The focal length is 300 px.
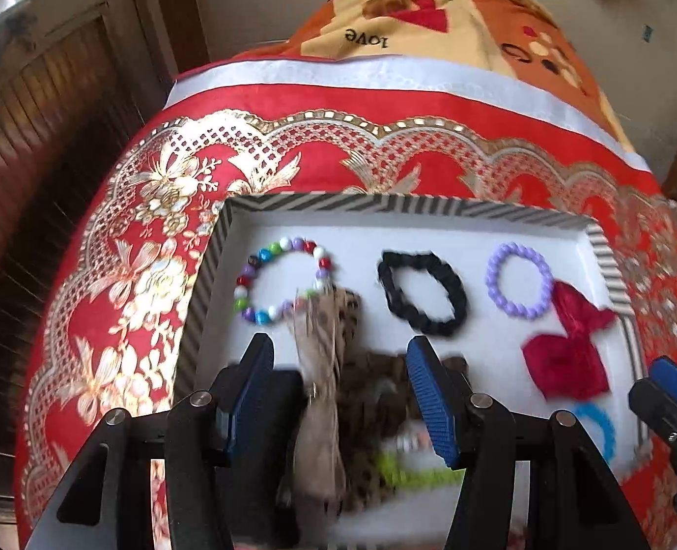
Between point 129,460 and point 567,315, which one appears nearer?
point 129,460

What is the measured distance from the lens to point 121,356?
7.30 inches

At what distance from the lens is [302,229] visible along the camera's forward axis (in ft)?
0.765

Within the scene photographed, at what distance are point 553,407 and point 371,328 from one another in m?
0.151

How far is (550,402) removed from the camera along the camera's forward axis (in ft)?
0.541

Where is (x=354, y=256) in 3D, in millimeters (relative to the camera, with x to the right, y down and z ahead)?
(12, -14, 224)

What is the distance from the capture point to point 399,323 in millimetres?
199

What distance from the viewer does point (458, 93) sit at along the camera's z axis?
26.0 cm

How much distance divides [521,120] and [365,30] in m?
0.211

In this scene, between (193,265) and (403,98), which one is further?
(403,98)

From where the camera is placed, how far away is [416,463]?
0.153m

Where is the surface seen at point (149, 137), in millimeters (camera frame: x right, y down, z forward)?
(-229, -165, 288)

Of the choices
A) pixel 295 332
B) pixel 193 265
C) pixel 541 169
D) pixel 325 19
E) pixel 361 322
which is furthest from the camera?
pixel 325 19

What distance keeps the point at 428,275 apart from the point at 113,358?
0.254 m

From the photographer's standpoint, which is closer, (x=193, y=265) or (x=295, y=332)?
(x=295, y=332)

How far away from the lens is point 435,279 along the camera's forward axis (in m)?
0.212

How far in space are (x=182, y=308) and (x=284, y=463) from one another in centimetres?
13.7

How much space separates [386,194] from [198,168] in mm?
191

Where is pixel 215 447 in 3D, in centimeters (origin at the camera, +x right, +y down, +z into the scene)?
(-3.1, 4.4, 6.4)

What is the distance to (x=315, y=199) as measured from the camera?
21.4 centimetres

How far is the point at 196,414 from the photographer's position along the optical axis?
0.227ft

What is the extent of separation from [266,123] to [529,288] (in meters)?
0.284

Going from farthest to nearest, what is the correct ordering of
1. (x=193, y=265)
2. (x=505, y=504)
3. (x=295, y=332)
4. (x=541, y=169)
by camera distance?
(x=541, y=169) → (x=193, y=265) → (x=295, y=332) → (x=505, y=504)
